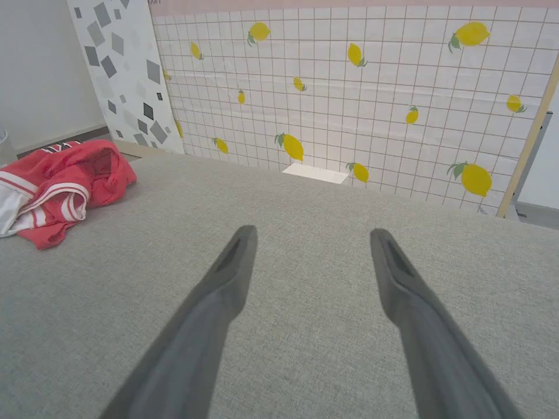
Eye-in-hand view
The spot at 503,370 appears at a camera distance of 17.5 cm.
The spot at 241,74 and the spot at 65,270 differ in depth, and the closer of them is the spot at 65,270.
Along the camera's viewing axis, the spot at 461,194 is 73.1 cm out.
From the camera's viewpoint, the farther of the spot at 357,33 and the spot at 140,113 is the spot at 140,113.
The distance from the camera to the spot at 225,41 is 89.3 cm.
